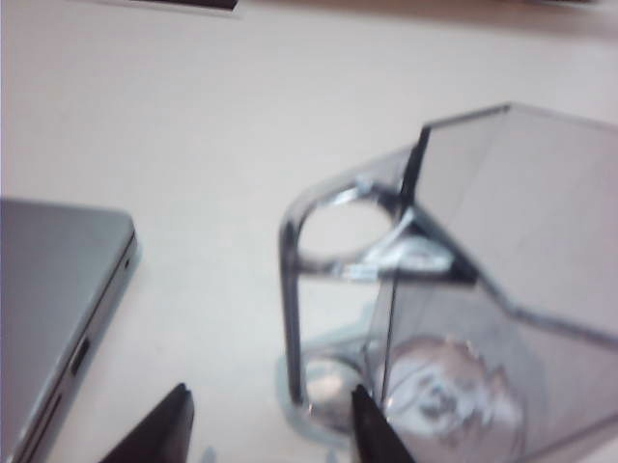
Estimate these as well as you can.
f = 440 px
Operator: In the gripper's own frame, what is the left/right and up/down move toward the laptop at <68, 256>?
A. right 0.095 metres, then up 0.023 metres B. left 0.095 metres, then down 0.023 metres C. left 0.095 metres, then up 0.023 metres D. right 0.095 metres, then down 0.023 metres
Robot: B
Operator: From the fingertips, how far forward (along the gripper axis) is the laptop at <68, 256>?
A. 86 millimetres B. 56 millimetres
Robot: A
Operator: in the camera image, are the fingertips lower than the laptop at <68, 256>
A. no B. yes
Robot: B
